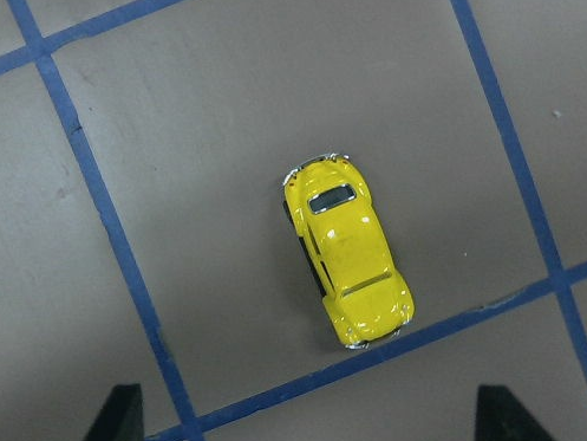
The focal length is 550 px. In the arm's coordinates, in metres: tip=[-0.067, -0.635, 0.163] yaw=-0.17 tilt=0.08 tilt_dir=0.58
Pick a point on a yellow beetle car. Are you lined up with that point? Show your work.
Yellow beetle car: pixel (367, 300)
Where the gripper would land: (267, 285)
Gap right in the picture ≈ 0.052 m
Gap up in the picture ≈ -0.003 m
Picture right, in the arm's axes = (cos(yaw), sin(yaw)) = (cos(-0.17), sin(-0.17)) = (0.986, -0.169)
Picture up, in the arm's axes = (-sin(yaw), cos(yaw)) = (0.169, 0.986)
Move = gap right × picture right + gap up × picture up = 0.052 × (0.986, -0.169) + (-0.003) × (0.169, 0.986) = (0.051, -0.012) m
Goal = tip + move = (-0.067, -0.635) + (0.051, -0.012) = (-0.016, -0.647) m
Length of the move = √(0.051² + (-0.012)²) = 0.052 m
Lined up (within 0.02 m)? 0.052 ≥ 0.02, so no
